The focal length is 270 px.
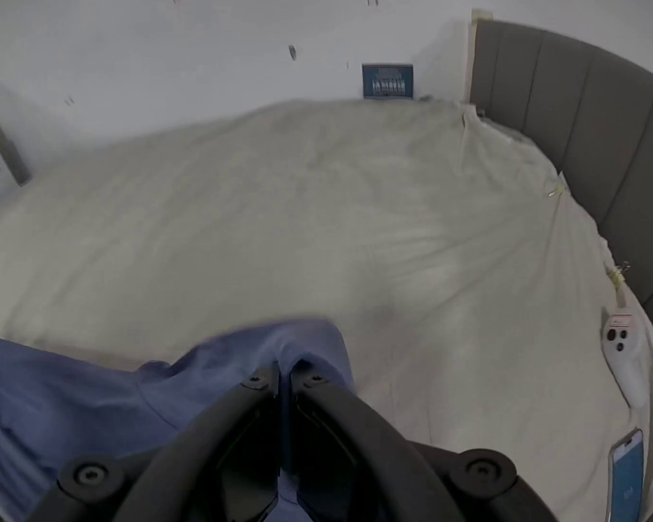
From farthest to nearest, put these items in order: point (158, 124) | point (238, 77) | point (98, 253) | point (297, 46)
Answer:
point (158, 124) → point (238, 77) → point (297, 46) → point (98, 253)

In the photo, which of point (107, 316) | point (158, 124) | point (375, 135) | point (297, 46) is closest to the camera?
point (107, 316)

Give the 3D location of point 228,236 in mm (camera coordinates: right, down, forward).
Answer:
(-142, -35, 376)

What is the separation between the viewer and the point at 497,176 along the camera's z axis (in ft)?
1.395

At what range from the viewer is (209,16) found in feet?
1.844

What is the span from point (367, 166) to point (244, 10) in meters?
0.679

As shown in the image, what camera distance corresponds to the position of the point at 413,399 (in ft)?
0.754

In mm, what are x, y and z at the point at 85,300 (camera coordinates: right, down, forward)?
(-367, 68, 305)

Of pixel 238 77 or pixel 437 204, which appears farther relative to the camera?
pixel 238 77

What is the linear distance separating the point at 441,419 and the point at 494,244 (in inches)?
9.22

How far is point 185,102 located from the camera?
30.55 inches

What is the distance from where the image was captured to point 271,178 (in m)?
0.469

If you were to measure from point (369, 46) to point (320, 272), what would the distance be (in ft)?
2.617

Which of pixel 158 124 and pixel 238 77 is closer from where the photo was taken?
pixel 238 77

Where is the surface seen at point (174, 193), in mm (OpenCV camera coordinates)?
(-299, -134, 469)

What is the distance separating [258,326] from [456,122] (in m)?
0.650

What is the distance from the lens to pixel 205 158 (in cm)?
56.1

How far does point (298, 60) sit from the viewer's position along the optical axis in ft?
2.357

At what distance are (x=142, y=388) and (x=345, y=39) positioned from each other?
980mm

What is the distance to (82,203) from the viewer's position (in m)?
0.492

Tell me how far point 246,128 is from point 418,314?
65.0 centimetres

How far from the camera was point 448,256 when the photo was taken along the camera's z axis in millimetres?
326

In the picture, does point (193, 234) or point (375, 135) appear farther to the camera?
point (375, 135)
